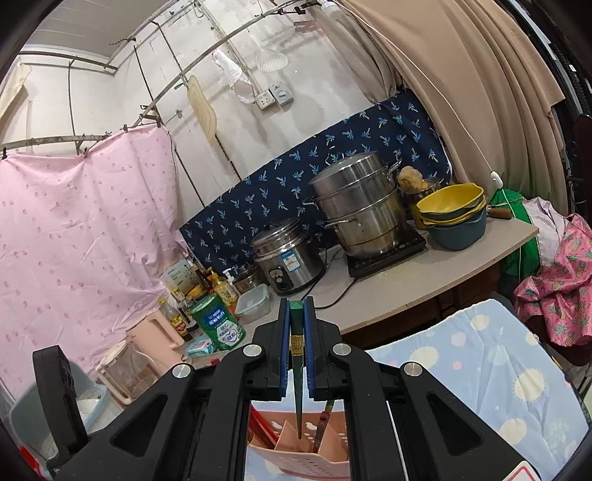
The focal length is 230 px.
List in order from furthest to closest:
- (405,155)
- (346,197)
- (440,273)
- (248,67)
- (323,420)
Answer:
(248,67) > (405,155) > (346,197) > (440,273) > (323,420)

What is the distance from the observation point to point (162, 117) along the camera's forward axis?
108.4cm

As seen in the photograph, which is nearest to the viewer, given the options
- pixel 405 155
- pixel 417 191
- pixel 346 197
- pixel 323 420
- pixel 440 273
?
pixel 323 420

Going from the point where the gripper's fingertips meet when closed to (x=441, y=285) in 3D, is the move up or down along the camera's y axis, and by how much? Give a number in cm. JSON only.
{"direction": "down", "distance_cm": 5.5}

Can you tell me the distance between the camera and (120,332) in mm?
656

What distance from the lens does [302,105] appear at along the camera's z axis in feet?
3.29

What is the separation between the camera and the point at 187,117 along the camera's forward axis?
1082 mm

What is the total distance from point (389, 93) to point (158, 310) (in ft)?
4.22

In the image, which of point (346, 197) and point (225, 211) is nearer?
point (346, 197)

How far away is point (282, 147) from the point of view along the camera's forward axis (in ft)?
3.58

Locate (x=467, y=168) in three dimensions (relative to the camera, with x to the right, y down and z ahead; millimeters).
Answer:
(737, -347, 747)

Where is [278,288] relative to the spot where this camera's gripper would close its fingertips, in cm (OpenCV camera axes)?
(-7.7, 12.1, 76.7)

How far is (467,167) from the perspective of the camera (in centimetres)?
74.3

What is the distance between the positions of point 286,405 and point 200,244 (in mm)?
1050

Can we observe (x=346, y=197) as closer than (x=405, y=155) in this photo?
Yes

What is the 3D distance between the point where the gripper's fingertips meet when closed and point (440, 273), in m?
0.56

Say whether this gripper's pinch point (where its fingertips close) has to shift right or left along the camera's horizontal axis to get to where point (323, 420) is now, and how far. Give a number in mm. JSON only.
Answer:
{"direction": "right", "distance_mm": 22}

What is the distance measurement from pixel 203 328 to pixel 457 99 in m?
1.33

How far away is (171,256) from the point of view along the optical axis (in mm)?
1125

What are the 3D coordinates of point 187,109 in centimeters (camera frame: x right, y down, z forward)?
(-65.4, -82.9, 106.3)

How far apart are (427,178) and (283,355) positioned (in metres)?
0.99

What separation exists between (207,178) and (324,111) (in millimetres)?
735

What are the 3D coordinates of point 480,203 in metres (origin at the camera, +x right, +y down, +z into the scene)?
(0.514, -0.127, 0.486)

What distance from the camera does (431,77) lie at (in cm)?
62.0

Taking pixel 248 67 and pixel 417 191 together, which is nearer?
pixel 417 191

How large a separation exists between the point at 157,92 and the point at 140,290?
125.0 cm

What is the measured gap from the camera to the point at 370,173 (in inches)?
25.12
